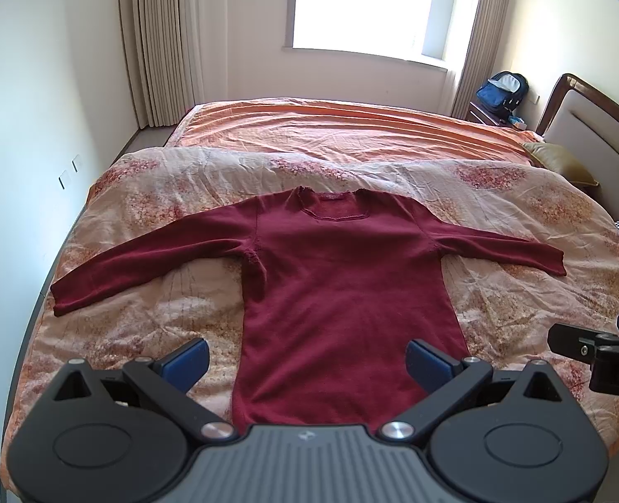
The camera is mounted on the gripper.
### Guess how far the spot at pixel column 136, row 387 is from the lens.
The depth is 74 mm.

### How far is the spot at pixel column 449, row 42 from me, looking through this camera?
The depth is 2419 mm.

### Tell me the distance from the camera to the spot at pixel column 389, row 181.
Depth: 805 mm.

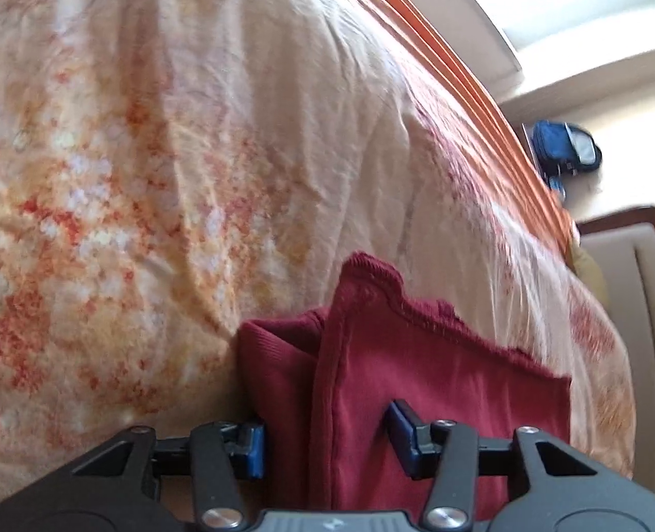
### Guess how far the spot at pixel column 111, row 315 is from the lens.
The depth is 88 mm.

### How far is the spot at pixel column 620, row 108 from me, looking through this camera?
The depth is 1856 mm.

### Tell me the distance from the camera to the spot at pixel column 294, row 7.
Depth: 154 mm.

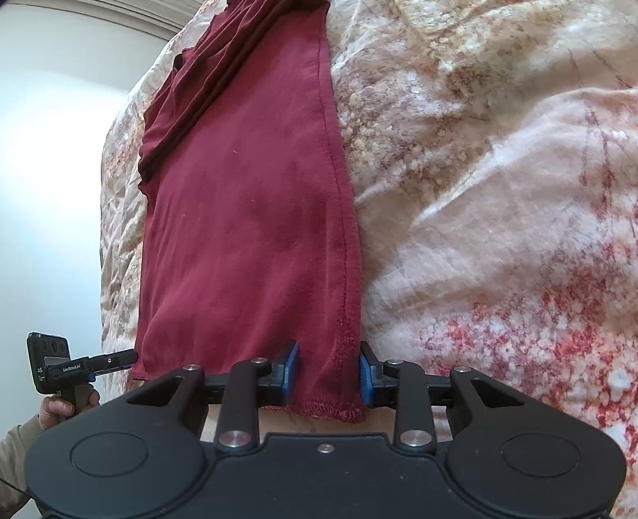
### Guess how far the spot at pixel column 92, row 313 is from the lens.
The depth is 1228 mm.

### How far is the spot at pixel column 459, row 270 from me, looking through this camera?
The depth is 128 mm.

### Tell me the distance from the camera to the spot at pixel column 420, row 228.
Depth: 145 mm.

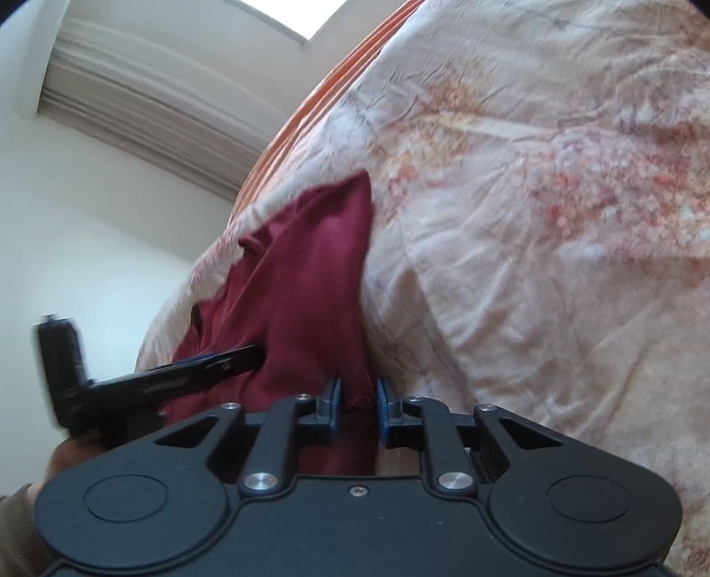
### Guess how far the spot at pixel column 317, row 187 is from the lens.
The depth is 271 mm.

### How far is the spot at pixel column 584, row 319 from me, looking through this camera?
The depth is 90 mm.

### Tell me the distance from the camera to the spot at pixel column 178, row 156.
Depth: 2075 mm.

